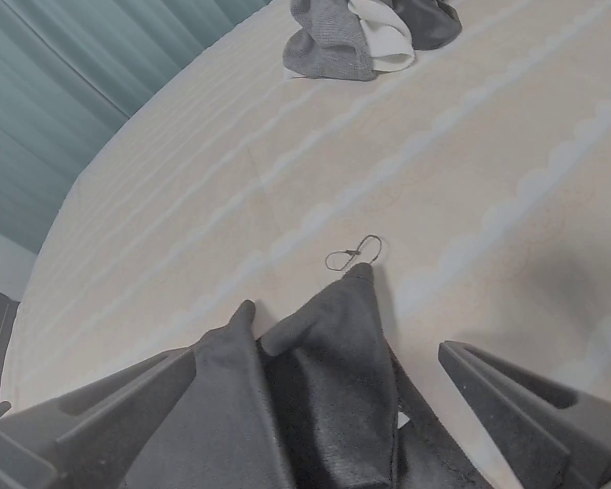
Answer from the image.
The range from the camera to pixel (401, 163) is 0.165 meters.
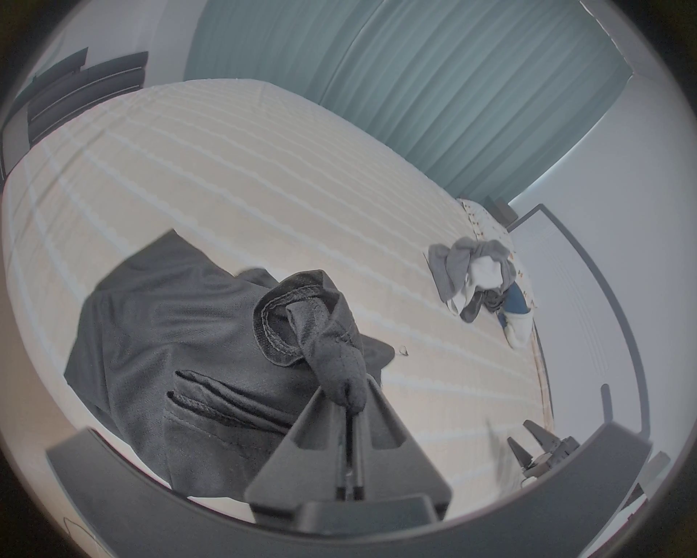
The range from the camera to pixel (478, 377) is 0.320 meters.
